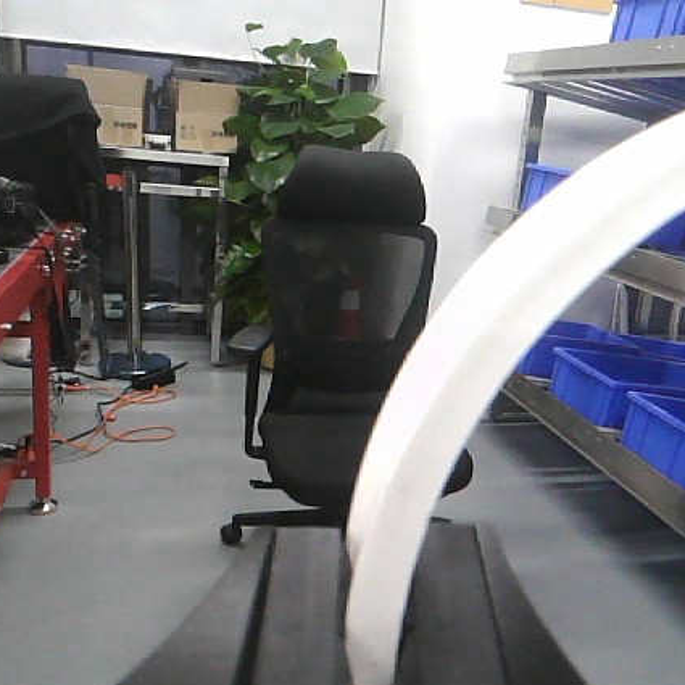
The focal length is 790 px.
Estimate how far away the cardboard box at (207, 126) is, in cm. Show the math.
Physical size ≈ 27.1 cm
Edges: (206, 152), (209, 83)
Apparent size = √((209 - 206)² + (152 - 83)²) = 69 px
Depth = focal length · physical size / apparent size = 790 · 27.1 / 69 = 310.3 cm
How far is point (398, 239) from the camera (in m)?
2.152
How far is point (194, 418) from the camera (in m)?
3.017
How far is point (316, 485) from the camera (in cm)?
172.7
